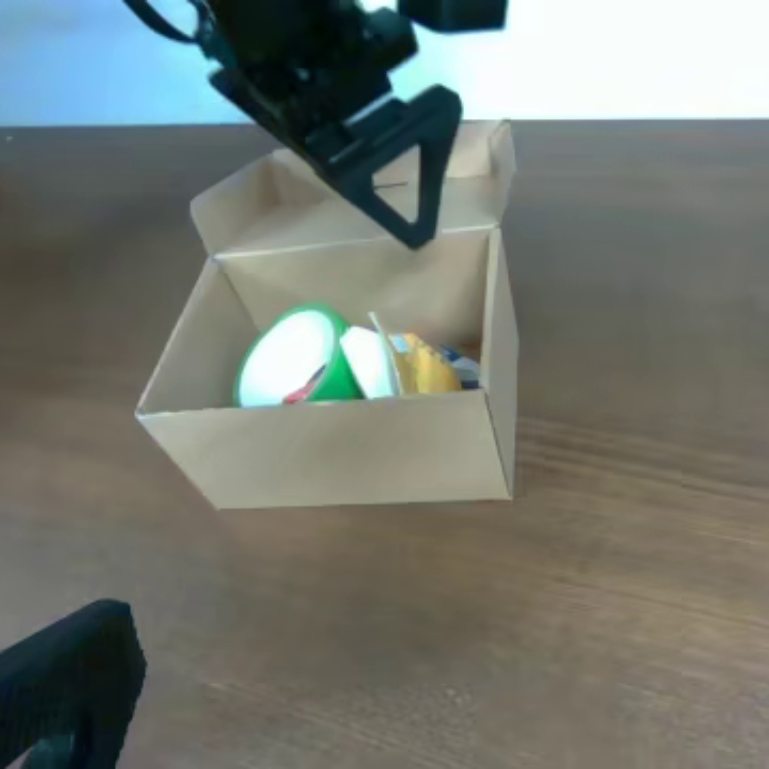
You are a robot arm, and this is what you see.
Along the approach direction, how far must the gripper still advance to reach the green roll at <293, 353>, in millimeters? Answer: 327 millimeters.
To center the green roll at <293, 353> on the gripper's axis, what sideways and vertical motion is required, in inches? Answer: Left: 4.4 inches, then down: 3.6 inches.
